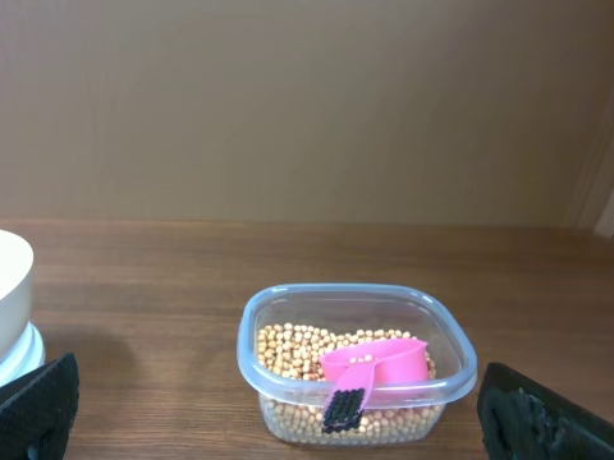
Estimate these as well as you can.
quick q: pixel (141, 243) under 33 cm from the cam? No.
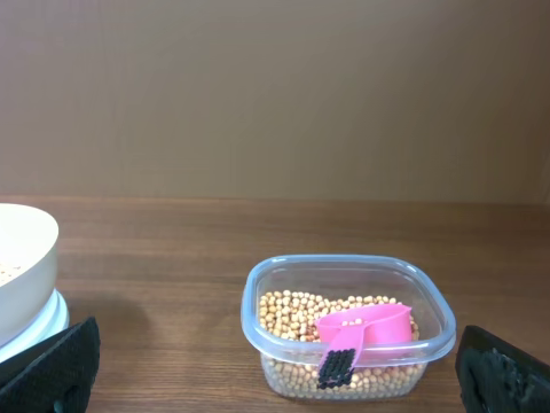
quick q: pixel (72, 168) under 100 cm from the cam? Yes.
